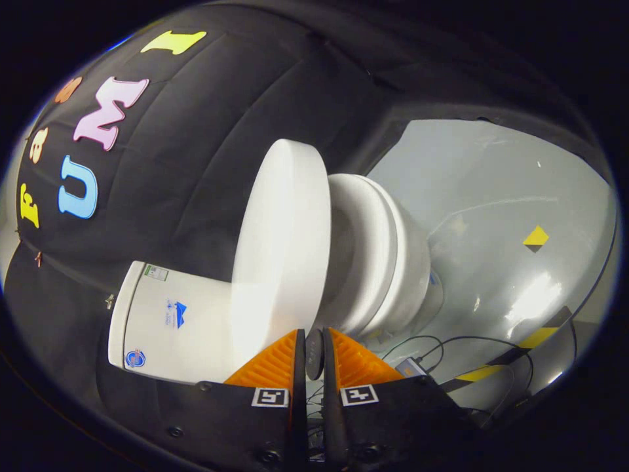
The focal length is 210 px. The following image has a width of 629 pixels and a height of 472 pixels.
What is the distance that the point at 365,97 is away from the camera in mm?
819

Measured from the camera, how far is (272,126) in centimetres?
74.7

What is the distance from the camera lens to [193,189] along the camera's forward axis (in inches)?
29.50

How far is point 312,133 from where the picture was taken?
0.84 meters

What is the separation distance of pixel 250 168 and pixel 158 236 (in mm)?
560

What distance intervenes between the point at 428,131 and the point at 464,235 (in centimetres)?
67.3

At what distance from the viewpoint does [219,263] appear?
1.03m

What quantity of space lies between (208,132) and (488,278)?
1.10 metres

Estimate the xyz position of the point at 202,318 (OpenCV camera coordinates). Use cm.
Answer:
(-28.7, 24.1, 44.5)

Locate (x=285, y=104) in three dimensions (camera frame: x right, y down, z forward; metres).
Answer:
(-0.117, -0.623, 0.701)

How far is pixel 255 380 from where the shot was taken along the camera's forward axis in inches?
2.95

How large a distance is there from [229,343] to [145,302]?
24.6 cm

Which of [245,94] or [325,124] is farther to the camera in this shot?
[325,124]

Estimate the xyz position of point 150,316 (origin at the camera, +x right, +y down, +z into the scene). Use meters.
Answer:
(-0.390, 0.219, 0.347)

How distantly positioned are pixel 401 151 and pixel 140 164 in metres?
1.22

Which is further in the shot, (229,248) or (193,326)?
(229,248)

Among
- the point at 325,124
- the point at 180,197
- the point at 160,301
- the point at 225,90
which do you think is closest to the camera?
the point at 160,301

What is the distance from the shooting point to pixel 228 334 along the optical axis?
448 millimetres

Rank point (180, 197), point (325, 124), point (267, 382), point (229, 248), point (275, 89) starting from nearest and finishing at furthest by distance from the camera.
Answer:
point (267, 382)
point (275, 89)
point (180, 197)
point (325, 124)
point (229, 248)

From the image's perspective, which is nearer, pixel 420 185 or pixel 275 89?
pixel 275 89

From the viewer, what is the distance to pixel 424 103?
0.73 metres

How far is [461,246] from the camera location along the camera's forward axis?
0.55 meters

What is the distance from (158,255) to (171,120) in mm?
718
